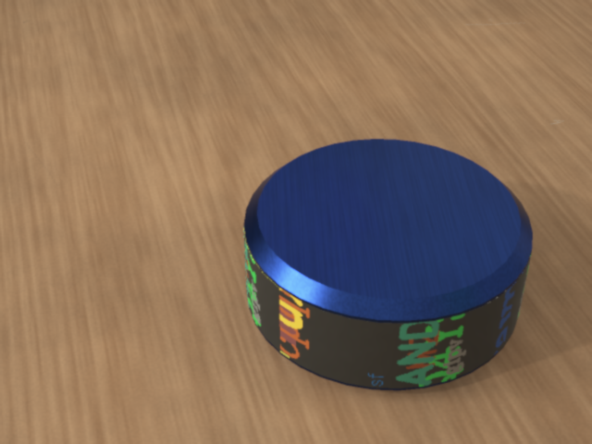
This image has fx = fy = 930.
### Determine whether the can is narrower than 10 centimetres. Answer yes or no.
yes

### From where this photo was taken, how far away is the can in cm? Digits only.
25.4

